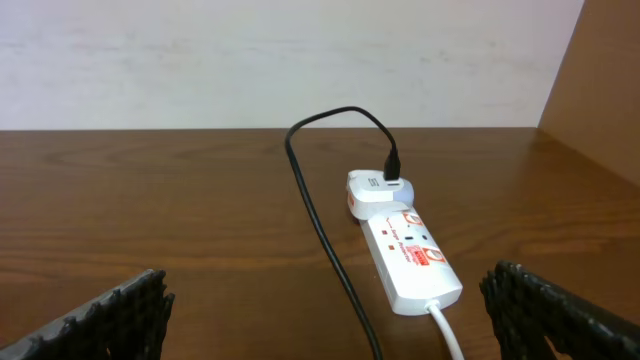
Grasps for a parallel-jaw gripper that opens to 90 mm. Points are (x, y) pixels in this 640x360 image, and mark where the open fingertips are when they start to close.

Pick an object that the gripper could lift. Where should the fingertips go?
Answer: [[293, 202], [315, 199]]

